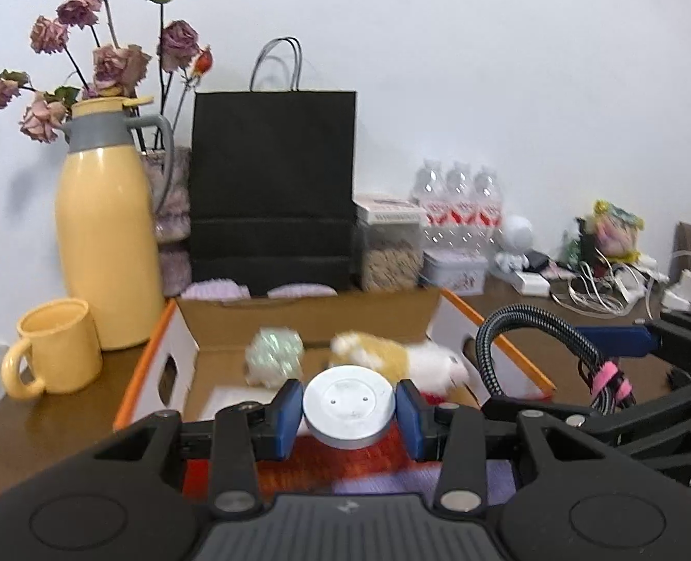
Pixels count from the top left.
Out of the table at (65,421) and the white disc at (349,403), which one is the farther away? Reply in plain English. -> Between the white disc at (349,403) and the table at (65,421), the one that lies farther from the camera is the table.
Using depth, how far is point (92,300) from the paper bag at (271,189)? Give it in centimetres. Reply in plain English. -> The segment joining point (92,300) and the paper bag at (271,189) has a length of 30.7cm.
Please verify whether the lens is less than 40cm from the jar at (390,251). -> No
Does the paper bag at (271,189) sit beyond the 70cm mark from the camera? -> No
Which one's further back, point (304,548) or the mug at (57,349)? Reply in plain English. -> Between point (304,548) and the mug at (57,349), the object deeper in the scene is the mug at (57,349).
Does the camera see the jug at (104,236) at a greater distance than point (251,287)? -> No
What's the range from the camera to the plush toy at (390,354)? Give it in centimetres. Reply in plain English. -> The plush toy at (390,354) has a depth from the camera of 33.4cm.
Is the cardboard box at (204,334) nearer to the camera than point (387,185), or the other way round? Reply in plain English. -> The nearer to the camera, of point (387,185) and the cardboard box at (204,334), is the cardboard box at (204,334).
